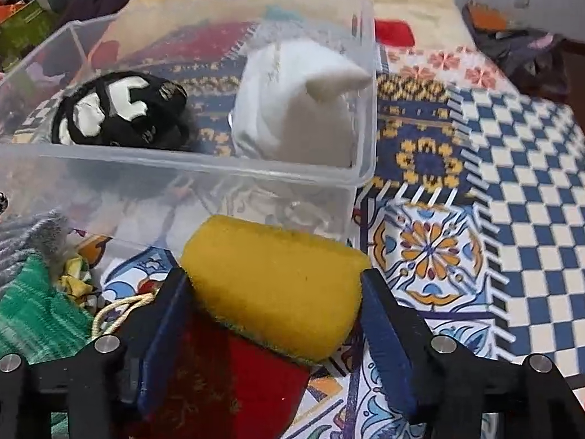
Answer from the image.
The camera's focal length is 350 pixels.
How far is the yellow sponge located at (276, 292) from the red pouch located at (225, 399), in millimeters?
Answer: 44 mm
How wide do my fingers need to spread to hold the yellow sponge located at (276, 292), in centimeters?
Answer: 4.2 cm
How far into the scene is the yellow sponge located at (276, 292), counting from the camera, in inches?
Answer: 4.3 in
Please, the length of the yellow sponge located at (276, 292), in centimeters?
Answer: 6.4 cm
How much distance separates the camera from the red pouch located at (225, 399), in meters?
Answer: 0.106 m
